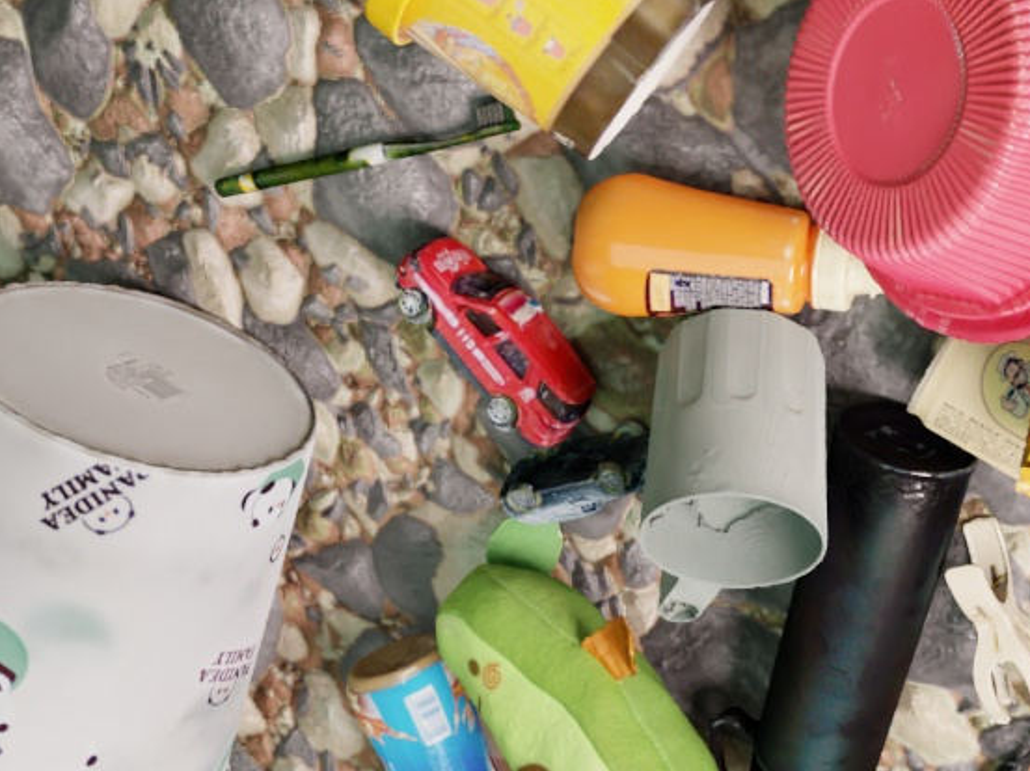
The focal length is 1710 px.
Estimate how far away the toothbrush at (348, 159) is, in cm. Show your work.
Edges: (215, 192), (513, 112)
Actual size across the view ≈ 15.6 cm
Size in the image = √((513 - 215)² + (192 - 112)²) = 309 px
Depth = focal length · actual size / size in the image = 1710 · 15.6 / 309 = 86.3 cm
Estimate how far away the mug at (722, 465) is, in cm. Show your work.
Edges: (692, 316), (696, 617)
Actual size across the view ≈ 14.0 cm
Size in the image = √((696 - 692)² + (617 - 316)²) = 301 px
Depth = focal length · actual size / size in the image = 1710 · 14.0 / 301 = 79.5 cm
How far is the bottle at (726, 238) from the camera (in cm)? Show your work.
Edges: (571, 269), (864, 265)
Actual size across the view ≈ 13.6 cm
Size in the image = √((864 - 571)² + (269 - 265)²) = 293 px
Depth = focal length · actual size / size in the image = 1710 · 13.6 / 293 = 79.4 cm
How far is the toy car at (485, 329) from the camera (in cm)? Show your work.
Edges: (422, 245), (571, 435)
Actual size across the view ≈ 12.1 cm
Size in the image = √((571 - 422)² + (435 - 245)²) = 241 px
Depth = focal length · actual size / size in the image = 1710 · 12.1 / 241 = 85.9 cm
